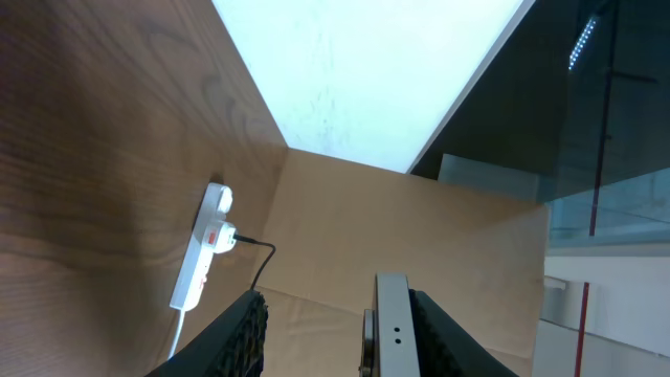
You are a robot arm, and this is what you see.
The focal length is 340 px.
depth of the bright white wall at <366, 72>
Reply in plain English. I'd estimate 0.527 metres.
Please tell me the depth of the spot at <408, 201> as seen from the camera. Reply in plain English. It's about 0.962 metres away.
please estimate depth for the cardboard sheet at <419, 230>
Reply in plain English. Roughly 0.940 metres from the viewpoint.
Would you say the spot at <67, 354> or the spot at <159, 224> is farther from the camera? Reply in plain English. The spot at <159, 224> is further away.
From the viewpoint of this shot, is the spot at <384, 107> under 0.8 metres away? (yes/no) yes
